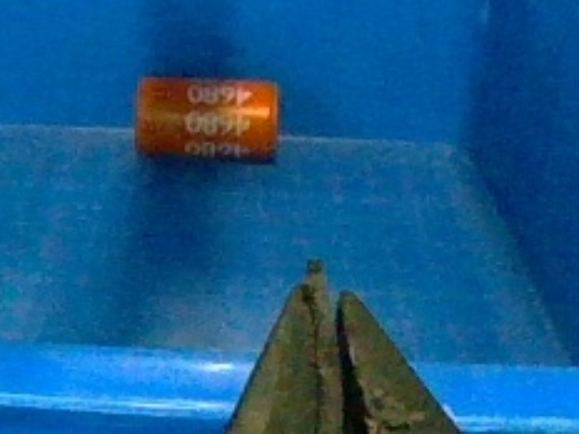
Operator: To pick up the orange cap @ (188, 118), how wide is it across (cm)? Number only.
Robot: 4.2
